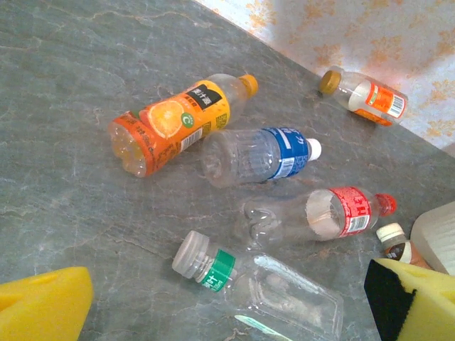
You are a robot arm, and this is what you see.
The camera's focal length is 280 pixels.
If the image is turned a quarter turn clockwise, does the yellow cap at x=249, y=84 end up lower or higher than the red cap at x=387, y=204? higher
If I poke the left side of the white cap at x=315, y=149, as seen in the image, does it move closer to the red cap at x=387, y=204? yes
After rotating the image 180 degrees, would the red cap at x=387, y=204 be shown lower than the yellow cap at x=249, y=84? no
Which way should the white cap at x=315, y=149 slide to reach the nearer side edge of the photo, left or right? right
